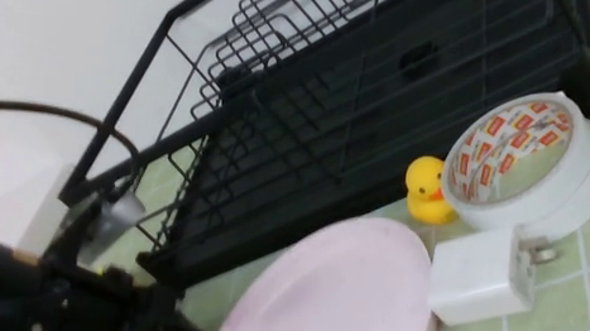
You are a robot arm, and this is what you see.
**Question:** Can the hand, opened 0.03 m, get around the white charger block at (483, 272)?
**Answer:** No

